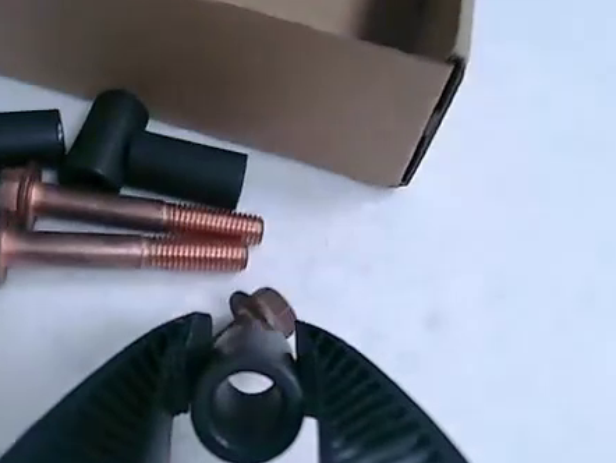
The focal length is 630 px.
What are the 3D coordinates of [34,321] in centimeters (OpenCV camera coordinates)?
(-7.3, 2.4, 16.3)

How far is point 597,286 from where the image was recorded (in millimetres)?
208

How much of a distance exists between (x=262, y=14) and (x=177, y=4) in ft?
0.077

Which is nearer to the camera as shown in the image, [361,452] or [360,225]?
[361,452]

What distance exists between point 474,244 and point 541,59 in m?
0.102

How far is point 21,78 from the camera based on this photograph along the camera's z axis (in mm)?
203

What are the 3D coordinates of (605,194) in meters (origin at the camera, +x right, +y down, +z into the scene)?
(0.103, -0.013, 0.231)

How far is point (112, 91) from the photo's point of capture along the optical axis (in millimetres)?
191

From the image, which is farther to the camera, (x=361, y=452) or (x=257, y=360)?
(x=257, y=360)

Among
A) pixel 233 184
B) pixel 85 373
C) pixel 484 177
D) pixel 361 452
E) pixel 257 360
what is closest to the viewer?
pixel 361 452

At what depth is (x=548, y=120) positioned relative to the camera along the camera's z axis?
24.5cm

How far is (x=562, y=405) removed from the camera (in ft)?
0.601

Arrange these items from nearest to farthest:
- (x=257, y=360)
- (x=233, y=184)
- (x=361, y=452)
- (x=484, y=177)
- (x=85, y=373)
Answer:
(x=361, y=452), (x=257, y=360), (x=85, y=373), (x=233, y=184), (x=484, y=177)

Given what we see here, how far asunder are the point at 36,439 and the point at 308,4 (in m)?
0.204

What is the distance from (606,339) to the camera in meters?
0.198

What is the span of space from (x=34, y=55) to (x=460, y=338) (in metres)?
0.156

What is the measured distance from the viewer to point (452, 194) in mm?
216

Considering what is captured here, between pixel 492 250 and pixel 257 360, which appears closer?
pixel 257 360

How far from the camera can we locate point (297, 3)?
0.249 meters

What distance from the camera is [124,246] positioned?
0.559 ft

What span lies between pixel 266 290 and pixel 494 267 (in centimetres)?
7.7

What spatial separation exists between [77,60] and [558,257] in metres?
0.165

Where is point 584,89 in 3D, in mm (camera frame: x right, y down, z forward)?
(108, -56, 259)
